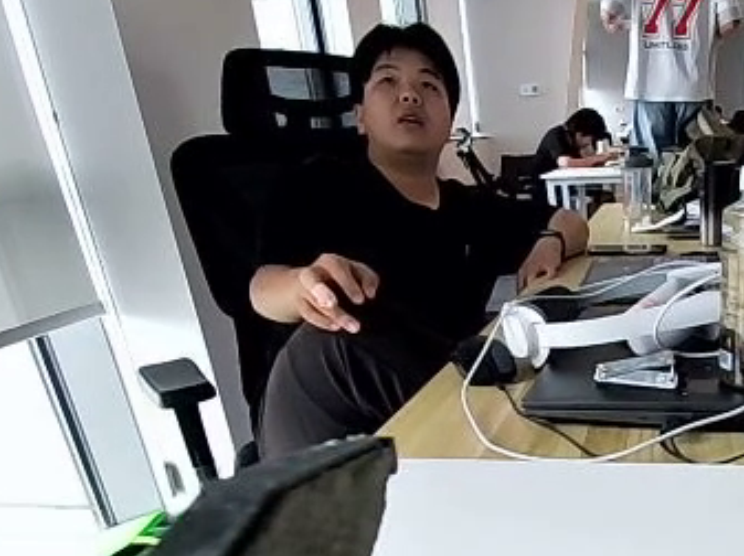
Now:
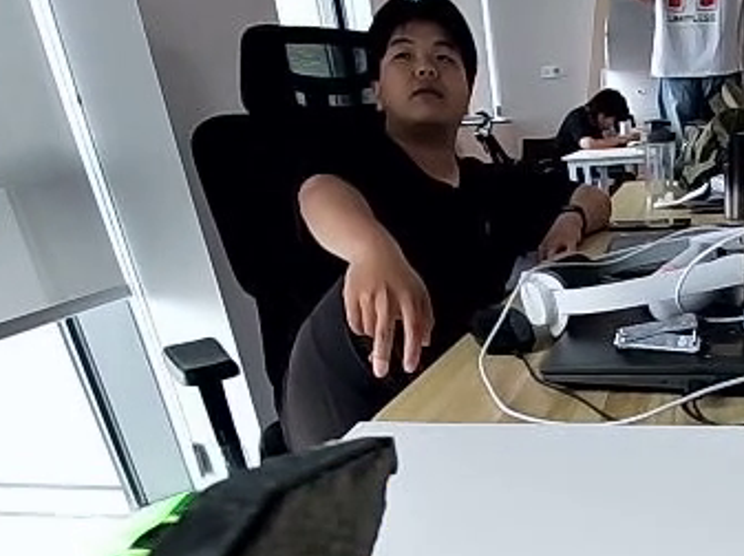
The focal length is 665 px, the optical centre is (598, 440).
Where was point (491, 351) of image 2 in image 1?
[473, 383]
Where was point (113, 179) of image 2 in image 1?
[89, 198]
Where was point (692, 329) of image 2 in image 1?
[669, 366]
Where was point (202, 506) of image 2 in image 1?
on the gripper
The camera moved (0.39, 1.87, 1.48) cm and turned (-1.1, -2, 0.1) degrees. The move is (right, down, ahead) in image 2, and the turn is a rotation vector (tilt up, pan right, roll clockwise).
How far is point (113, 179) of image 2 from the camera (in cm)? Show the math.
Match in image 1: (89, 198)
Lens distortion: small
With the camera's turn undone = (89, 198) rotated by (1.1, 2, -0.1) degrees = (121, 191)
Parallax in y = 191 - 179 = 12 px
Pixels from centre = 191 - 440 = -249 px
Depth = (focal length * move down - pixels from centre * move ahead) / parallax = (665 * 1.87 - (-249) * 1.48) / 12 = (1243.55 - (-368.52)) / 12 = 1612.07 / 12 = 134.3 cm
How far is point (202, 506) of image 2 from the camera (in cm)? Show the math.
Match in image 1: it moves with the camera, so can't triangulate
Estimated depth ≈ 6.9 cm
